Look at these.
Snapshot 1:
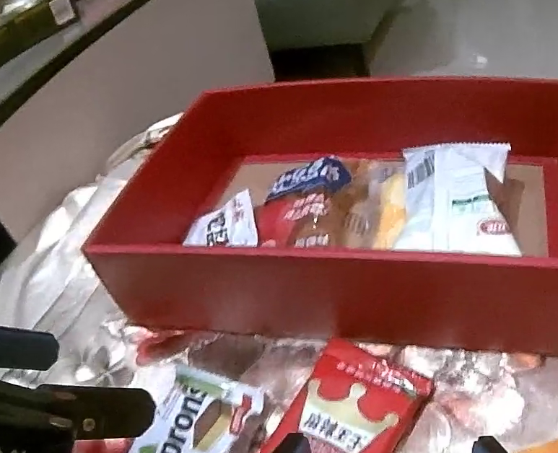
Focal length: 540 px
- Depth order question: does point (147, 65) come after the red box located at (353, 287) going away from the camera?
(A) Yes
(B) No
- (A)
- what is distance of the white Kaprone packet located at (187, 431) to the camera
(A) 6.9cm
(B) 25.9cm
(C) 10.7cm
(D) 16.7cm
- (B)
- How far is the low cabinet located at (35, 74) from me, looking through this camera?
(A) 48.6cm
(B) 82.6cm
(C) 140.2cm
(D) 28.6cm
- (A)
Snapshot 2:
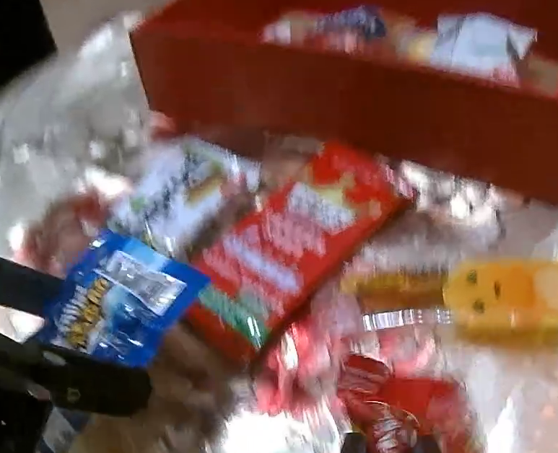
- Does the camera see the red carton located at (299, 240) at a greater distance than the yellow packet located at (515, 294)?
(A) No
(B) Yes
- (B)
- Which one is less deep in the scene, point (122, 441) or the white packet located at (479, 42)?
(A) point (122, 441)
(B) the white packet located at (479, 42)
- (A)
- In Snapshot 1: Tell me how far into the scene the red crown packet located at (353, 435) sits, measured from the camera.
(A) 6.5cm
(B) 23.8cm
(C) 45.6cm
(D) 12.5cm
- (B)
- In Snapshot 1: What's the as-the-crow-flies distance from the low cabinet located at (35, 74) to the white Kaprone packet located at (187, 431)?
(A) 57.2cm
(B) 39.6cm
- (B)
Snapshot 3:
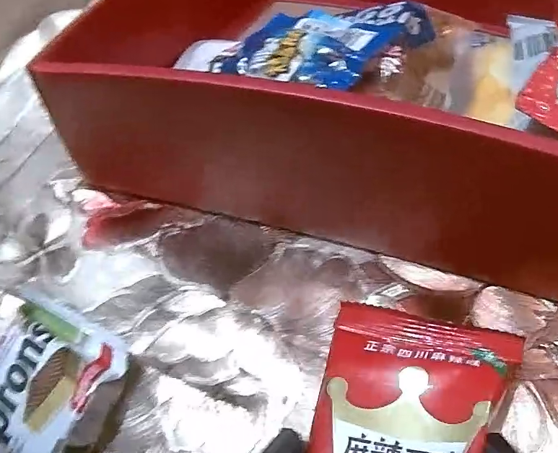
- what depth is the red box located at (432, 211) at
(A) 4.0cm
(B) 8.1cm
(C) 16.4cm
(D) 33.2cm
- (C)
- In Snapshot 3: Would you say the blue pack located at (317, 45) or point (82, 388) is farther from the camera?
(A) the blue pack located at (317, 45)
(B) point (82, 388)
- (A)
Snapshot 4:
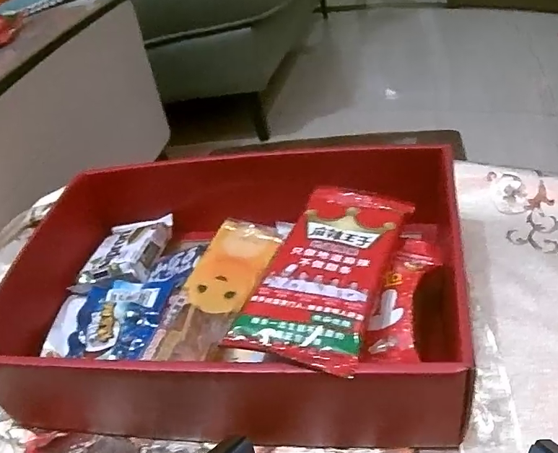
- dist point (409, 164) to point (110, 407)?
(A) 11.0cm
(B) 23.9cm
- (B)
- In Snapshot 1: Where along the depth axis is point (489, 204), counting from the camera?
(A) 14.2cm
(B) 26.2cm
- (B)
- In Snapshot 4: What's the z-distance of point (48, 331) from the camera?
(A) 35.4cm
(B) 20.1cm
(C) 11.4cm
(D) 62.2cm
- (A)
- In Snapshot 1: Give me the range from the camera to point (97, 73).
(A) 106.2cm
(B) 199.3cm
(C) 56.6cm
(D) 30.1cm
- (C)
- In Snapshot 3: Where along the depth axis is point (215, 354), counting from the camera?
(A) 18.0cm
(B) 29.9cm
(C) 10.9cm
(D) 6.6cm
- (A)
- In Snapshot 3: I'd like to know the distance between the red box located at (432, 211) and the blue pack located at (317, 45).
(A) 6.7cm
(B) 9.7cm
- (B)
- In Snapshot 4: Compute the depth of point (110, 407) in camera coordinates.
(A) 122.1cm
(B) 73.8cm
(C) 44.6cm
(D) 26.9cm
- (D)
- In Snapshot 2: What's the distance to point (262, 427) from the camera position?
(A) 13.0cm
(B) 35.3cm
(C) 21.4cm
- (C)
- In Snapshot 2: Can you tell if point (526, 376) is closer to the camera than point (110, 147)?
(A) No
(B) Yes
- (B)
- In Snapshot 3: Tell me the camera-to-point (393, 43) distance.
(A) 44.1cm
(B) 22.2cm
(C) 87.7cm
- (B)
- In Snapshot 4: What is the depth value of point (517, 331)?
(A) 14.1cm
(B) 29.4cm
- (B)
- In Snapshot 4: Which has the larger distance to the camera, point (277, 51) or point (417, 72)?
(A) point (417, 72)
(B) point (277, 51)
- (A)
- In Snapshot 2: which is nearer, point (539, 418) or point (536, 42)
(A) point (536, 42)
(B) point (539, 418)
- (B)
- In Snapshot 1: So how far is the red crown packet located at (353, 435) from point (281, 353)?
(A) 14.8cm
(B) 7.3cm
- (B)
